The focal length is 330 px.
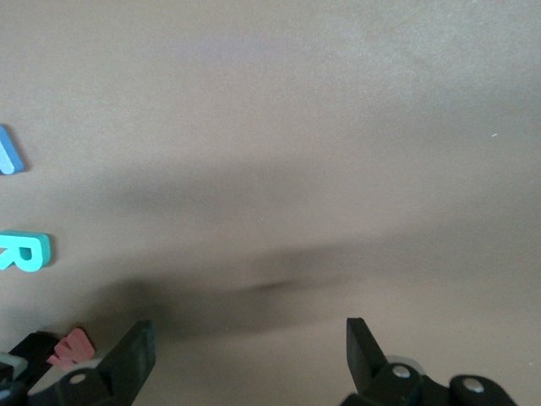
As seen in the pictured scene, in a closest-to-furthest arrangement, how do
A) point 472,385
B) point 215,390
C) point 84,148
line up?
point 472,385, point 84,148, point 215,390

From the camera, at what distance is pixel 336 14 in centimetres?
17.6

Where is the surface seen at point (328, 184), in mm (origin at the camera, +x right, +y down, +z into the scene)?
(34, -12, 200)

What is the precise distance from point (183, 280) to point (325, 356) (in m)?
0.113

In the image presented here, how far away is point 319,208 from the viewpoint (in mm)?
204

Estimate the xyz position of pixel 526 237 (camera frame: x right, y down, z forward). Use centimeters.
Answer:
(15.8, 2.0, 20.2)

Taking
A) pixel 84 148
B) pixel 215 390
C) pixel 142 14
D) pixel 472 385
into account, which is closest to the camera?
pixel 472 385

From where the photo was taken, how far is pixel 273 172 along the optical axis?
0.657 ft

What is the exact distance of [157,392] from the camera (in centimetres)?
24.6

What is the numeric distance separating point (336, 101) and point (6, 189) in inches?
8.62

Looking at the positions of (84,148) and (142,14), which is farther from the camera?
(84,148)

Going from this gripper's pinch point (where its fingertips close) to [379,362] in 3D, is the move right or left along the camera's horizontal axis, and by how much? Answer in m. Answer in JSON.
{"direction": "right", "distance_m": 0.048}

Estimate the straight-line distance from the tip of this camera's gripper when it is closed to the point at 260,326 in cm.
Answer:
6.9

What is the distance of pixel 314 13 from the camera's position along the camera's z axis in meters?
0.177

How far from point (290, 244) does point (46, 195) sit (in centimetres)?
16.2

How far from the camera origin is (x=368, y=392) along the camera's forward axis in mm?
93

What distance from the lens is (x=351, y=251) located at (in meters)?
0.210

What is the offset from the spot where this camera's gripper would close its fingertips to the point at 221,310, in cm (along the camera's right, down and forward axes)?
(-2.4, 1.4, 6.2)

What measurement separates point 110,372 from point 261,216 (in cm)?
11.9

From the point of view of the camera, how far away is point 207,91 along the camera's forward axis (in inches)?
7.49

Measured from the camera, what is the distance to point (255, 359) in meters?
0.235

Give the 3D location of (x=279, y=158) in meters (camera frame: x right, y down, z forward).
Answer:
(0.004, -0.028, 0.198)

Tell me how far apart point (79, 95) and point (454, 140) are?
0.736ft

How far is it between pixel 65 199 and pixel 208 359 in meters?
0.148

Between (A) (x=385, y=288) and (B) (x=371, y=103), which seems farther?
(A) (x=385, y=288)

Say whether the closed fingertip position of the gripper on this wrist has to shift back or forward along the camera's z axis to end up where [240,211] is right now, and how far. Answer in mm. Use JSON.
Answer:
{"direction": "forward", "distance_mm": 44}

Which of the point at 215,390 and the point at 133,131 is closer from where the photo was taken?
the point at 133,131
